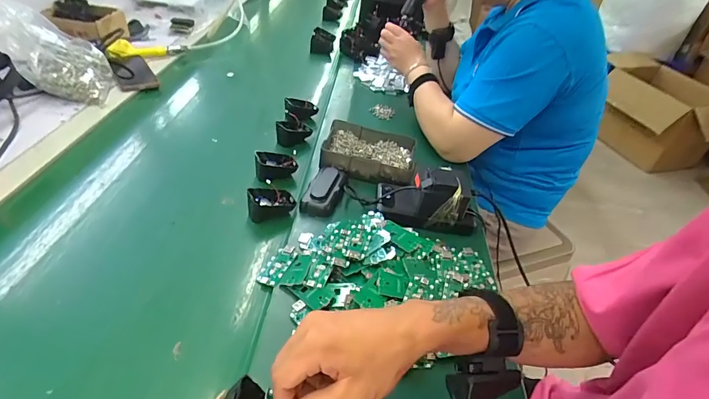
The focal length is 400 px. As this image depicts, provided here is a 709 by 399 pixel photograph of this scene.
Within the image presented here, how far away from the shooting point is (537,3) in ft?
2.284

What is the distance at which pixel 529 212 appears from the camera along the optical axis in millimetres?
850

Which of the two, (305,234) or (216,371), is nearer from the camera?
(216,371)

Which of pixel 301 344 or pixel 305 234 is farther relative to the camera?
pixel 305 234

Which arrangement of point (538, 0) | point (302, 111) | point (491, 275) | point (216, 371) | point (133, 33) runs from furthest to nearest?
point (133, 33)
point (302, 111)
point (538, 0)
point (491, 275)
point (216, 371)

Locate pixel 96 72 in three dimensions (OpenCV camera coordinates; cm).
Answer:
(-52.5, -26.0, 81.7)

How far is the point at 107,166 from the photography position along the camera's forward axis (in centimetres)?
65.6

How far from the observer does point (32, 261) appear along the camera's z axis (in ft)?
1.615

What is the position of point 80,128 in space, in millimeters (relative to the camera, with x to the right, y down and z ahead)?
(-515, -133, 754)

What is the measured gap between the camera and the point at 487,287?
1.759 ft

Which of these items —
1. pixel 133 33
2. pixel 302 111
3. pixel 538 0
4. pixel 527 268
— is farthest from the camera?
pixel 133 33

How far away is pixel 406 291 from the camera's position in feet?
1.564

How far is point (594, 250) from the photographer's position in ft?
5.932

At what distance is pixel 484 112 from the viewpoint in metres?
0.701

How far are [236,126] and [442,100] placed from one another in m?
0.703

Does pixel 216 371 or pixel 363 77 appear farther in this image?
pixel 363 77

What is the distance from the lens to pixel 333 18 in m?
1.472

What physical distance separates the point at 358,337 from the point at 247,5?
1.836m

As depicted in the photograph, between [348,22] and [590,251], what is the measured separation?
1450mm

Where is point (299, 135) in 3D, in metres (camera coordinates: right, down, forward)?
(-0.103, -0.119, 0.746)

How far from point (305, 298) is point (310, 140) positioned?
40.0 centimetres

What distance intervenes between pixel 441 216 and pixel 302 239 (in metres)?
0.210

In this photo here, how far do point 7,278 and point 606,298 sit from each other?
2.073ft
